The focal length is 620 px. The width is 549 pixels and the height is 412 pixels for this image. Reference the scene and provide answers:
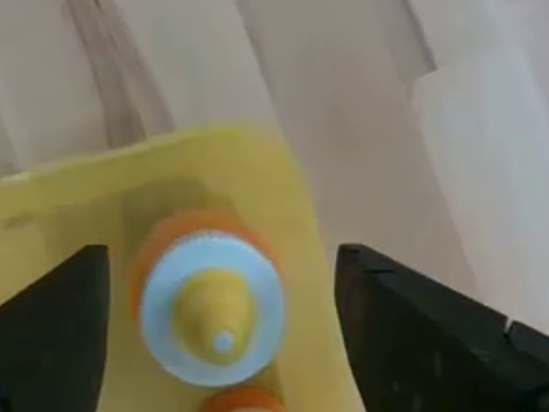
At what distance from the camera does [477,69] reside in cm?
22.1

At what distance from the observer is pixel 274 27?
21.1 centimetres

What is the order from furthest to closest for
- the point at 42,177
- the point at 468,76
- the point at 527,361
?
the point at 468,76
the point at 42,177
the point at 527,361

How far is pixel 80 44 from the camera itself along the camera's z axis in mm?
201

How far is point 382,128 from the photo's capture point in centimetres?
21.6

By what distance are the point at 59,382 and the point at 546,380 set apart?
2.08 inches

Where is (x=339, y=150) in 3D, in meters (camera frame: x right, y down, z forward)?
(0.021, -0.019, 0.214)

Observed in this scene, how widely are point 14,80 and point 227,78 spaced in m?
0.072

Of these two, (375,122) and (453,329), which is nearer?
(453,329)

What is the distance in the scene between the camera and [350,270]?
112 millimetres

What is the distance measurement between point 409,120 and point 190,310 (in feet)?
0.438

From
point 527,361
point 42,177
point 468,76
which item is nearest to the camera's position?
point 527,361

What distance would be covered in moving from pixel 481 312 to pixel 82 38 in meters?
0.163

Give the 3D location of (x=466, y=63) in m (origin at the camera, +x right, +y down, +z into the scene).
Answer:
(0.064, -0.049, 0.221)

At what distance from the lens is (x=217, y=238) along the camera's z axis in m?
0.115

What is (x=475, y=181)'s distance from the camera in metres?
0.221

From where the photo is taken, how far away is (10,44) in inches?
7.77

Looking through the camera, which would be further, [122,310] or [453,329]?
[122,310]

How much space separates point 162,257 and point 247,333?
21 mm

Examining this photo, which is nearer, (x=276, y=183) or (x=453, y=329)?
(x=453, y=329)

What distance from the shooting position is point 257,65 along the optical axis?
0.210 m

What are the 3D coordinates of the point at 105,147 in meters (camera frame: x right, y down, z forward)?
(-0.057, -0.020, 0.202)
